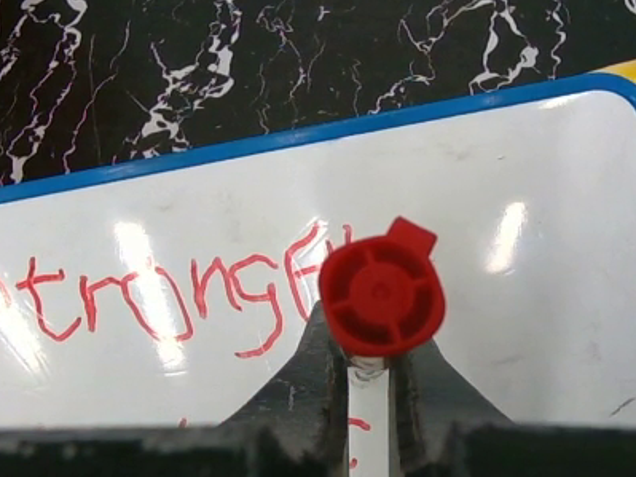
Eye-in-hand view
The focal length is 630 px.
- Can you tell if the point at (x=392, y=292) is more than 5.2 cm away from the camera? (Y/N)
- Y
- Could you check if the point at (x=34, y=343) is closer to the camera than 40 cm? (Y/N)
- Y
- How far is the point at (x=633, y=251) from me, looking through this camera? Reply in plain English.
- About 20.4 cm.
- Distance of the point at (x=91, y=413) from the lens? Reply in plain English.
- Estimated at 24.0 cm.
- At what distance from the camera does the point at (x=64, y=412) appear? Reply in plain English.
- Its depth is about 23.7 cm.
- Which is more close to camera, the point at (x=490, y=19) or the point at (x=415, y=262)? Reply in plain English.
- The closer one is the point at (x=415, y=262).
- Can you estimate how far the point at (x=91, y=413) is from the point at (x=34, y=343)? Reply in plain English.
- ~3.3 cm
